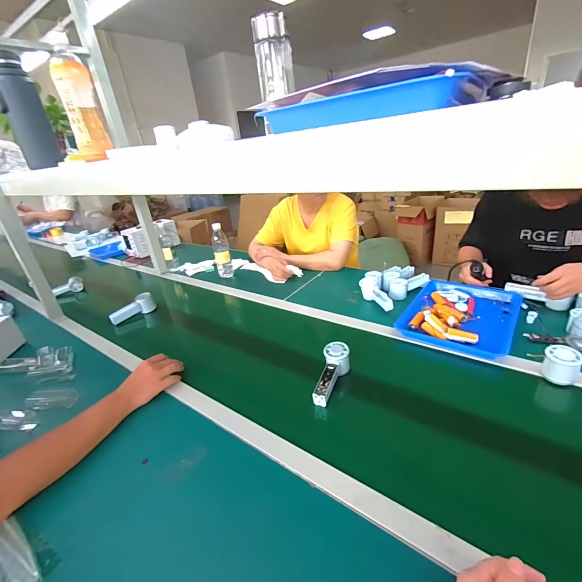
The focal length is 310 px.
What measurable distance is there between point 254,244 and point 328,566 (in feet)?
4.06

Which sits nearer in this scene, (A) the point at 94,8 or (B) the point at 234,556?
(B) the point at 234,556

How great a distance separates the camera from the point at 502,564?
1.062 feet

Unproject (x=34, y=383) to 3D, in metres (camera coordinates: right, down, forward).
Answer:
(-0.707, 0.253, 0.852)

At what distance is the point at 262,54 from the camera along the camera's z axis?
0.57 metres

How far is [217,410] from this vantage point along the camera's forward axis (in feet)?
2.07

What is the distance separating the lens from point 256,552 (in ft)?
1.44

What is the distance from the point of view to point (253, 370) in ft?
2.72

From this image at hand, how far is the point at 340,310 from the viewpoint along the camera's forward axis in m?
1.03

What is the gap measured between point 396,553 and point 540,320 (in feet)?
2.38

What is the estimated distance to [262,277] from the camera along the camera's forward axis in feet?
4.31

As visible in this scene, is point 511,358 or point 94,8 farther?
point 94,8

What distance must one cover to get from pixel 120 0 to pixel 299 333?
4.887ft

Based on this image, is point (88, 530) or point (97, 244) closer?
point (88, 530)

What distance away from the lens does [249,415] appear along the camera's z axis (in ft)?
2.30

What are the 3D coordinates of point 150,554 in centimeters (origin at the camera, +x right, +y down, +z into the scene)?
(-20.2, 37.8, 44.4)

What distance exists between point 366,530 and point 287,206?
1.28 m

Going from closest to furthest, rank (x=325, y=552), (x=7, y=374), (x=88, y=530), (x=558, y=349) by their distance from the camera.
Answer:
(x=325, y=552), (x=88, y=530), (x=558, y=349), (x=7, y=374)

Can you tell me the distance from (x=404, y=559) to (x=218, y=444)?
337mm

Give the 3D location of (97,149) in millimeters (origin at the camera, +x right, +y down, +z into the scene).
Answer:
(-416, -305, 667)

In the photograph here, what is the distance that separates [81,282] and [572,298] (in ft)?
6.15

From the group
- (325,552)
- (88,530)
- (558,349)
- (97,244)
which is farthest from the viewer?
(97,244)

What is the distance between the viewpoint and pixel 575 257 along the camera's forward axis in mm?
1018
